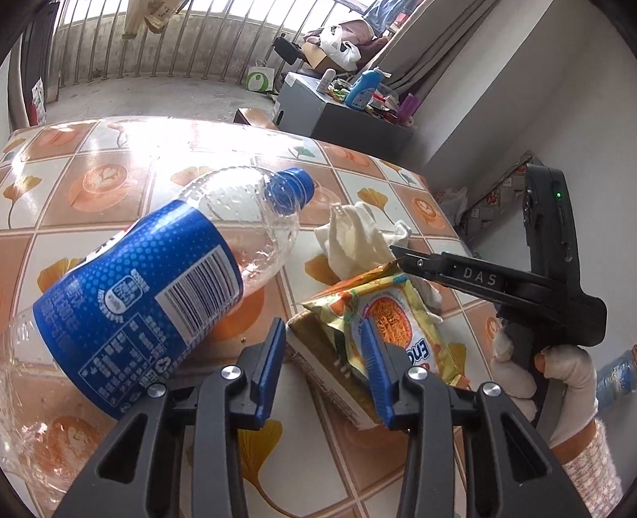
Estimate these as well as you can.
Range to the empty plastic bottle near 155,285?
approximately 2.9 inches
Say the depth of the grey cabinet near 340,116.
approximately 32.9 inches
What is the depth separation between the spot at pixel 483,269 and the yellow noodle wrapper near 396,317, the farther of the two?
approximately 0.8 inches
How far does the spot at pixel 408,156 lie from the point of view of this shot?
approximately 48.5 inches
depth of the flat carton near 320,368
approximately 4.8 inches
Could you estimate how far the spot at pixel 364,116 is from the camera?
approximately 34.5 inches
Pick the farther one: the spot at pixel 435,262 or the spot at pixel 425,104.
the spot at pixel 425,104
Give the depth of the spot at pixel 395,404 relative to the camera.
approximately 2.6 inches
